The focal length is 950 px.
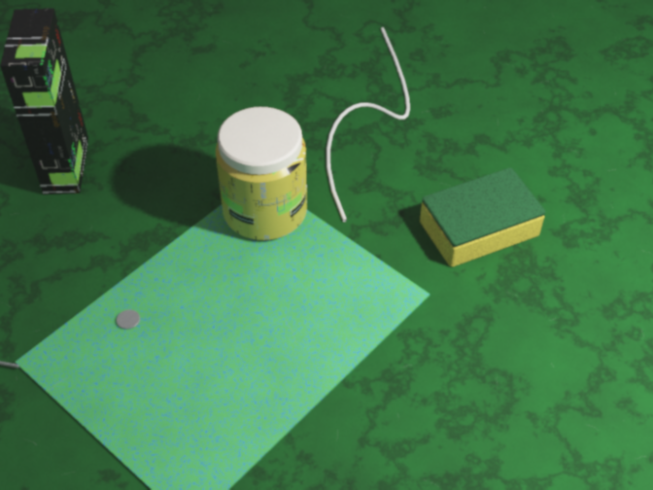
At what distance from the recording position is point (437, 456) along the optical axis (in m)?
0.798

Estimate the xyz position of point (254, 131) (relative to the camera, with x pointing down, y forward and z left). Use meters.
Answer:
(-0.105, 0.887, 0.067)

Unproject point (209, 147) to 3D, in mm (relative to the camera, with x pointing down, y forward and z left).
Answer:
(-105, 1030, 126)

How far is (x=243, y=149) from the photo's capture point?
0.872 meters

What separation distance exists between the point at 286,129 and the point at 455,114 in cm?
25.6

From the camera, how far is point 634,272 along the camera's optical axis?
3.025 ft

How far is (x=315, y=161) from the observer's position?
3.336 ft

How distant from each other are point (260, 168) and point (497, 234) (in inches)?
9.35

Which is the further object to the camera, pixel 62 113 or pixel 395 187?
pixel 395 187

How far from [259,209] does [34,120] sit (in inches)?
9.00

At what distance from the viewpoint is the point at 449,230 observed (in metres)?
0.907

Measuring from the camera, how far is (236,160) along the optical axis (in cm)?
86.5

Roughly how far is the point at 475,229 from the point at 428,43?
12.95 inches

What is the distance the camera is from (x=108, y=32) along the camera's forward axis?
1.154m

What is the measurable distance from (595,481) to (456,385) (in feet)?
0.465

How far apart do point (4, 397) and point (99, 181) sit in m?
0.261

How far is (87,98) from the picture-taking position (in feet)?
3.540

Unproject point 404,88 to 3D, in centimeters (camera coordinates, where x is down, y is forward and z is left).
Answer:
(-17.8, 108.6, -8.9)

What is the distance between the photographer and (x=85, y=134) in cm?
102.6
